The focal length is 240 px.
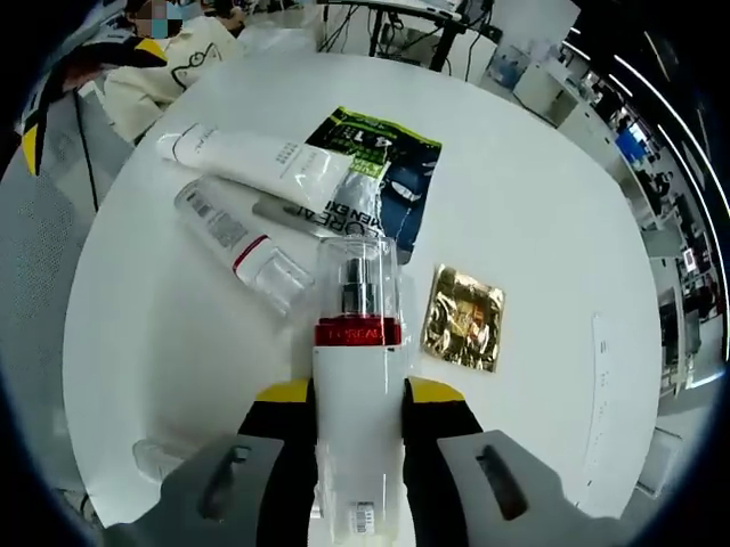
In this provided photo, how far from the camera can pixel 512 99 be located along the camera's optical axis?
81.03 inches

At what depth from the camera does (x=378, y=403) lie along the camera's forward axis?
8.5cm

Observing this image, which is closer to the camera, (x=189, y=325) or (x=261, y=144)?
(x=189, y=325)

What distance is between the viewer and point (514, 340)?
6.18 inches

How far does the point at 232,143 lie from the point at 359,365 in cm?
18.5

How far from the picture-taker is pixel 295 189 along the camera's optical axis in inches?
6.16

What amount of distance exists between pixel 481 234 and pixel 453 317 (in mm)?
81

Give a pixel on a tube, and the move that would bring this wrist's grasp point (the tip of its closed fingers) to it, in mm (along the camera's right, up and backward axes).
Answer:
(257, 161), offset (-88, 139, -26)

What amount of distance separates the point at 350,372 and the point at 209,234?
0.109m

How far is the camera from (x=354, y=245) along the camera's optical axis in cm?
10.9

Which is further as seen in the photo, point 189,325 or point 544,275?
point 544,275

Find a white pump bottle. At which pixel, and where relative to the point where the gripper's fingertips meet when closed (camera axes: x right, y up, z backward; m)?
(356,399), offset (-0.013, 0.007, 0.043)

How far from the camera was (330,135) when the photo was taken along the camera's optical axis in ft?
0.644

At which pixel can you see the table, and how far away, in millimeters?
(536, 217), 211 millimeters

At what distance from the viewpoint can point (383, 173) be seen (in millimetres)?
185

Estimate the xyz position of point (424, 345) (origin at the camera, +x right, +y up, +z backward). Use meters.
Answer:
(0.040, -0.046, -0.146)

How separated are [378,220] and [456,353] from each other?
107mm

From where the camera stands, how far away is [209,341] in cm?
12.6

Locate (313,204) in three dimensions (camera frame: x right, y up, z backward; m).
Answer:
(-0.033, 0.048, -0.158)

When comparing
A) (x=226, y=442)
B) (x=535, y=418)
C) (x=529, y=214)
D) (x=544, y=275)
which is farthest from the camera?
(x=529, y=214)
